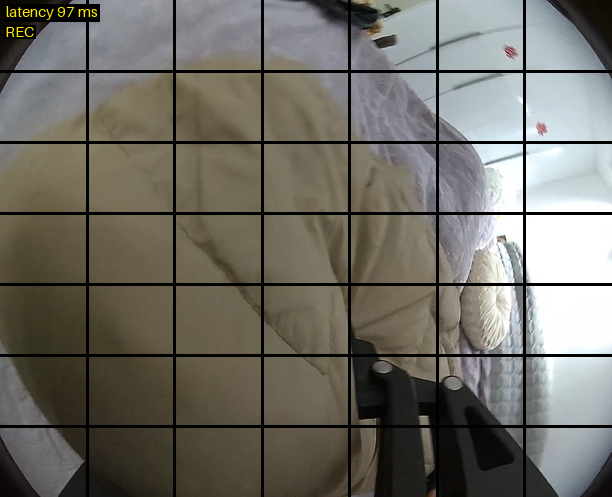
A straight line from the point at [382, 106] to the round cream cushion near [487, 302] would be 65.6 centimetres long.
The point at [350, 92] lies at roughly 31.9 centimetres from the camera.
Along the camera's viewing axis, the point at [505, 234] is 143.5 centimetres out.
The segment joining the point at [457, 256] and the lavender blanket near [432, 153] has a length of 29.5 centimetres.
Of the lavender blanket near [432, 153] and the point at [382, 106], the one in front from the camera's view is the point at [382, 106].
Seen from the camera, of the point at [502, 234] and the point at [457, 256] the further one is the point at [502, 234].
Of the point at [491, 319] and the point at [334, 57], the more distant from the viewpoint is the point at [491, 319].
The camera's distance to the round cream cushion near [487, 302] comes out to 59.2 centimetres.
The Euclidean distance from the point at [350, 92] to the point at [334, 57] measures 8.7 centimetres.
